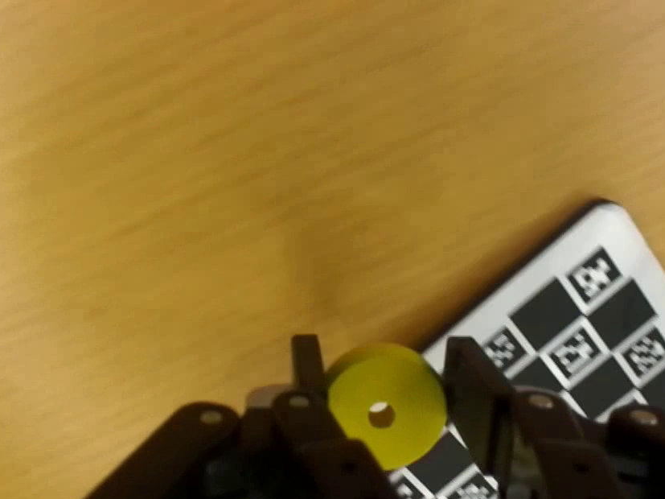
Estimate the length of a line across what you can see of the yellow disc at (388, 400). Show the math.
Physical size ≈ 3.7 cm
Opposite edges: (345, 353), (432, 448)
Size in pixels = √((432 - 345)² + (448 - 353)²) = 129 px
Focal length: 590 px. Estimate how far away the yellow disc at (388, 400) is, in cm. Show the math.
Depth = focal length · physical size / size in pixels = 590 · 3.7 / 129 = 16.9 cm
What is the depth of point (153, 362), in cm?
19.7
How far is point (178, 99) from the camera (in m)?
0.168
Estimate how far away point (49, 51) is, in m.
0.160
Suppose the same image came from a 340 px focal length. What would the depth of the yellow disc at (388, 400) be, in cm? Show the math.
Depth = focal length · physical size / size in pixels = 340 · 3.7 / 129 = 9.8 cm
